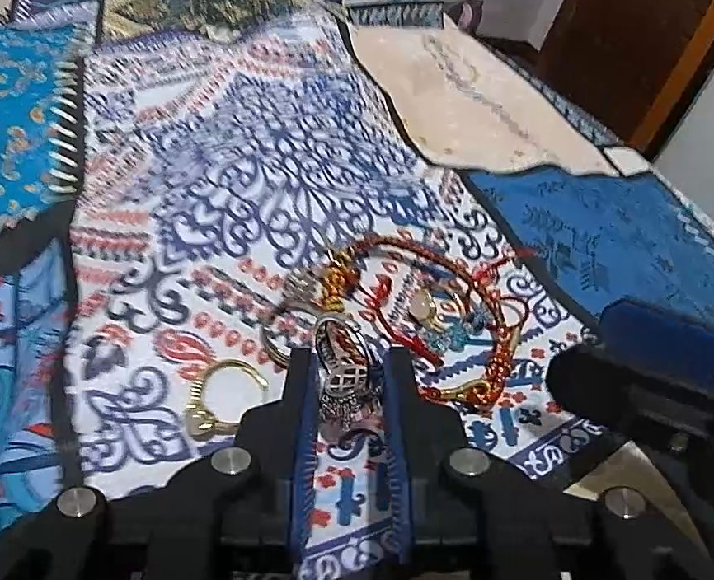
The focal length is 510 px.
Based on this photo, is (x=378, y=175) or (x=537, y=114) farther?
(x=537, y=114)

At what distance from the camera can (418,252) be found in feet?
0.587

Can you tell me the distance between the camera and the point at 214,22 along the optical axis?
371 mm

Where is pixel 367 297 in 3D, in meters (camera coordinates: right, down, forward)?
(0.003, 0.003, 0.163)

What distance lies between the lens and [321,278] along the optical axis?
163mm

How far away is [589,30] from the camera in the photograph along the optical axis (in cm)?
170.8

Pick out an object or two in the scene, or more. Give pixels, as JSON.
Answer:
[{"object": "gold ring", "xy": [223, 395]}]

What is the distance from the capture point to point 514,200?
0.216m

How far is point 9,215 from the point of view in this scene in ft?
0.624

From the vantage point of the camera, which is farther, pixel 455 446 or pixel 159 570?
pixel 455 446

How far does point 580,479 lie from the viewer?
12.1cm

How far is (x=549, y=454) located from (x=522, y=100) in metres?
0.291

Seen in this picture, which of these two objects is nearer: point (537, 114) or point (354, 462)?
point (354, 462)

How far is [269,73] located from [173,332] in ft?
0.532

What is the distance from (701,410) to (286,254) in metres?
0.129

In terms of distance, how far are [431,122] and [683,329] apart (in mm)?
201

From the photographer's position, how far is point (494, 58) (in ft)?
1.264

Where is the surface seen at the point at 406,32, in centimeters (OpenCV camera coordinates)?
(3.9, -19.9, 35.7)
